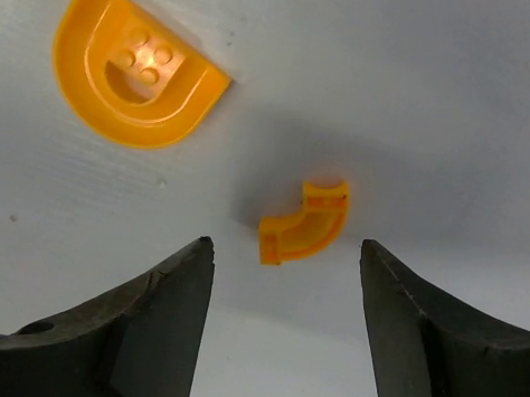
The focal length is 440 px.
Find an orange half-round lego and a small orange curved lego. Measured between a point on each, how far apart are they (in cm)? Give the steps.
Orange half-round lego: pixel (130, 66), depth ≈ 12.7 cm
Small orange curved lego: pixel (305, 223), depth ≈ 16.1 cm
Offset in the image plane ≈ 7.0 cm
Depth offset = 16.1 − 12.7 = 3.4 cm
Straight-line distance = √(offset in the image plane² + depth offset²) = √(7.0² + 3.4²) = 7.8 cm
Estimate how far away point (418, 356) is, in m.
0.077
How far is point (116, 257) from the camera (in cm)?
17.7
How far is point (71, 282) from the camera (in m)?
0.184
